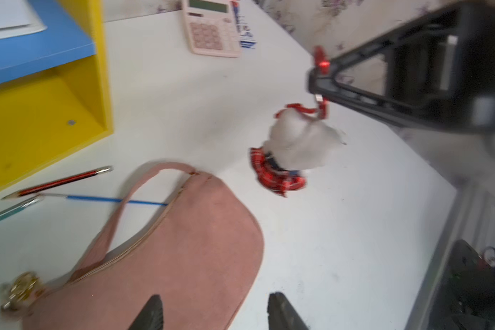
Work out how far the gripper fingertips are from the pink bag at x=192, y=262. About 7.7 inches.
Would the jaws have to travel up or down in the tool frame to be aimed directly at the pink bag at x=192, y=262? Down.
